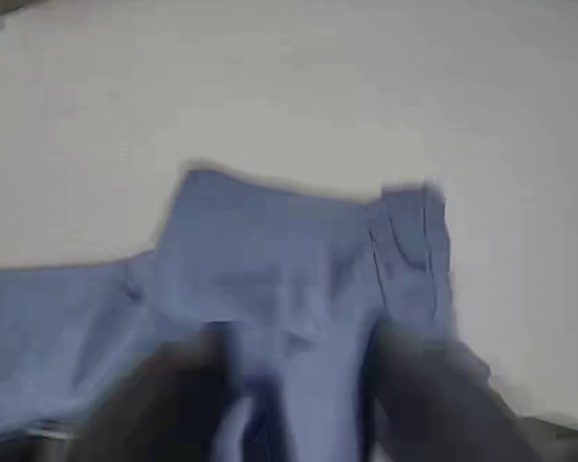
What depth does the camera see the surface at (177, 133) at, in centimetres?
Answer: Approximately 33.5 centimetres.
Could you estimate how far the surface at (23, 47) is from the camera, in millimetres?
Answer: The depth is 699 millimetres.
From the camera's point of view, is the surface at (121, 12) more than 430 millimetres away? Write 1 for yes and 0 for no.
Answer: 1
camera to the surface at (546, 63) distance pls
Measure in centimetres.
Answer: Roughly 32.6 centimetres from the viewpoint.
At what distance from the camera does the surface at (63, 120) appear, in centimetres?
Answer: That's 39.8 centimetres.
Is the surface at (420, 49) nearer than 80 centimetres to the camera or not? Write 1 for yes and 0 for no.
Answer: 1
